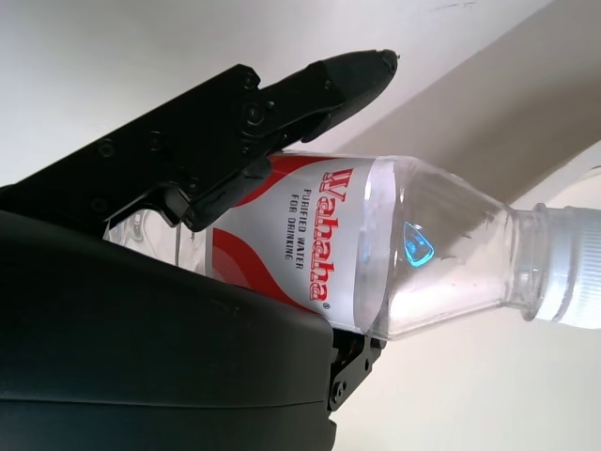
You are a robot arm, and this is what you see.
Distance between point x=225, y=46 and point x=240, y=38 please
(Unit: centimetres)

1.3

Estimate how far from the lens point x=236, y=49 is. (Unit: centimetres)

26.7

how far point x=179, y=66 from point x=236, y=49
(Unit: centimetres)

4.5

